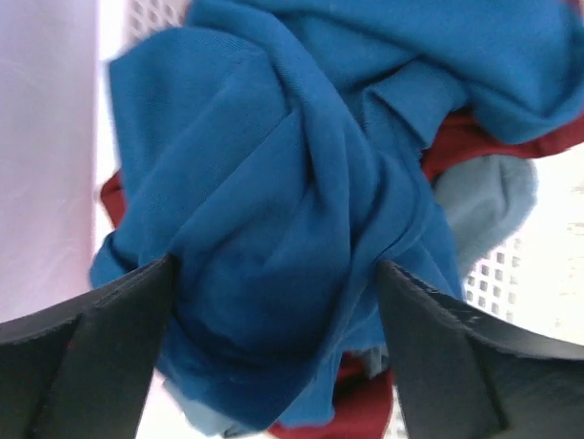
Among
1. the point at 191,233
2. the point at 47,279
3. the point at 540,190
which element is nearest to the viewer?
the point at 191,233

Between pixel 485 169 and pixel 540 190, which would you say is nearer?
pixel 485 169

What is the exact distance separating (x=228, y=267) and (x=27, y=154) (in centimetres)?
14.9

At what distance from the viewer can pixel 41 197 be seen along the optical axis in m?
0.216

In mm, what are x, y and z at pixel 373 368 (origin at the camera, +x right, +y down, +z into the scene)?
(46, 84, 210)

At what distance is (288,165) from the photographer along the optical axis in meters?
0.131

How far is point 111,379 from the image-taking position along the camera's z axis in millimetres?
98

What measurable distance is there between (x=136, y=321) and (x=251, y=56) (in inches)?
3.84

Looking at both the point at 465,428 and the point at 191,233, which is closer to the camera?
the point at 465,428

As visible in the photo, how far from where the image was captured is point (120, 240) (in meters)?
0.155

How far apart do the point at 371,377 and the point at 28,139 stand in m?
0.232

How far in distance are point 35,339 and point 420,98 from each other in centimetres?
15.2

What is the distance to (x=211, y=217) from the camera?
5.01 inches

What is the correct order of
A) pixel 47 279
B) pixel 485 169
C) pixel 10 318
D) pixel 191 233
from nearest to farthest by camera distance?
1. pixel 191 233
2. pixel 485 169
3. pixel 10 318
4. pixel 47 279

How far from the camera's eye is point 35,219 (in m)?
0.215

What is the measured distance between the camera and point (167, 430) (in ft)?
1.140

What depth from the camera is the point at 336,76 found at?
15.5cm

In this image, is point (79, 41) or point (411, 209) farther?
point (79, 41)

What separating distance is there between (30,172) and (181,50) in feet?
0.421

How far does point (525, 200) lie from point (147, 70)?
19.3 centimetres

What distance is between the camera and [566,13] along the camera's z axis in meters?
0.164

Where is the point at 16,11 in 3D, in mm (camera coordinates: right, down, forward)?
(-136, -102, 183)

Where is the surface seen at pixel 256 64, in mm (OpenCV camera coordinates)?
(-13, -55, 133)
